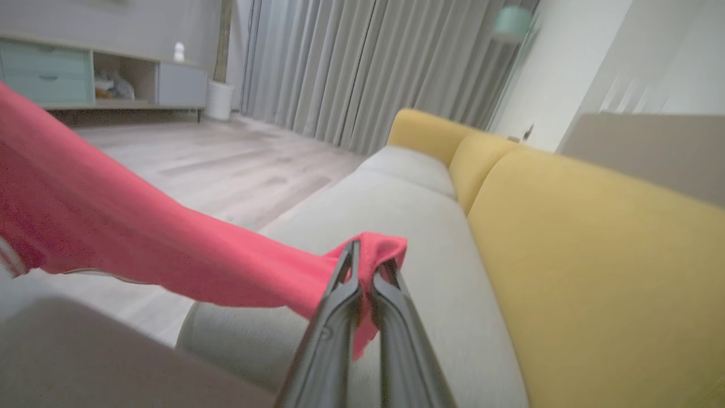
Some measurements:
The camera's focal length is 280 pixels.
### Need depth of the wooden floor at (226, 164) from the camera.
It's 183.9 centimetres away.

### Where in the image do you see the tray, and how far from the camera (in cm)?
This photo doesn't show any tray.

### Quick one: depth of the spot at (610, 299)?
It's about 38.5 centimetres away.

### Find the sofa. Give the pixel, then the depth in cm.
(419, 227), 81.9 centimetres

